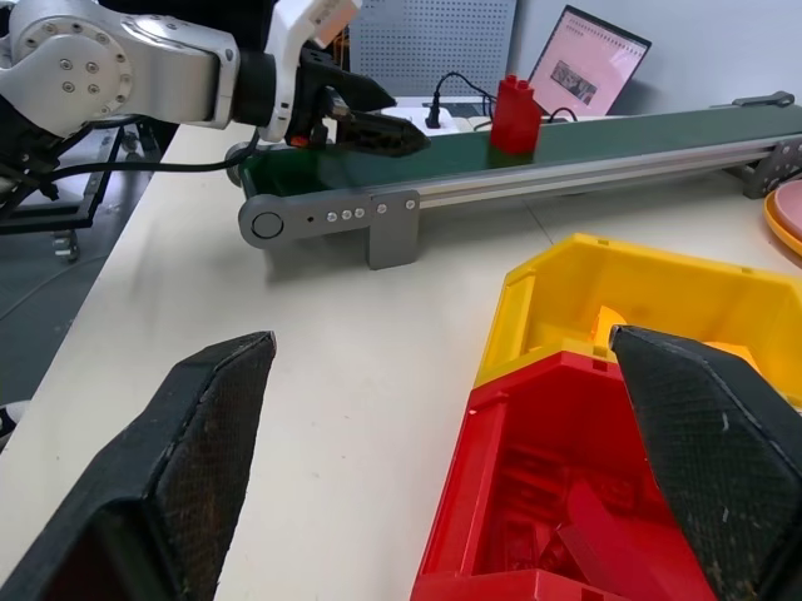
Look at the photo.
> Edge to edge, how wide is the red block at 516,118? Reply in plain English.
I'd say 4.2 centimetres.
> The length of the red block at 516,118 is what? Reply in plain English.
Around 6.1 centimetres long.
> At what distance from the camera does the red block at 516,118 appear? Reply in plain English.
Close to 42.8 centimetres.
